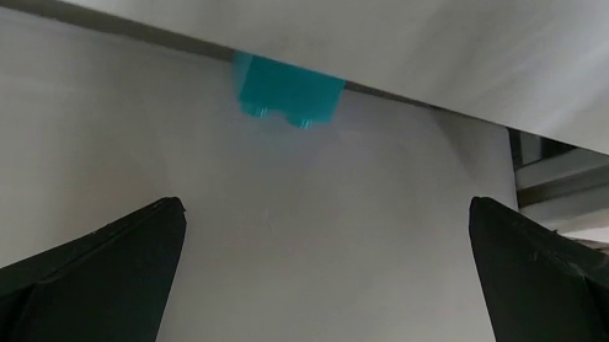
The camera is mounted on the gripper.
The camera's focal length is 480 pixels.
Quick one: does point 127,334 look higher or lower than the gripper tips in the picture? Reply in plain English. Point 127,334 is lower in the picture.
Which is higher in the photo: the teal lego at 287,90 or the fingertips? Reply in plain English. In the photo, the teal lego at 287,90 appears higher than the fingertips.
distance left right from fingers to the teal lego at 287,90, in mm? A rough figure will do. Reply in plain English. Roughly 11 mm left.
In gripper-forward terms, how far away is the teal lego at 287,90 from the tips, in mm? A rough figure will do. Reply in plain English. Roughly 29 mm.
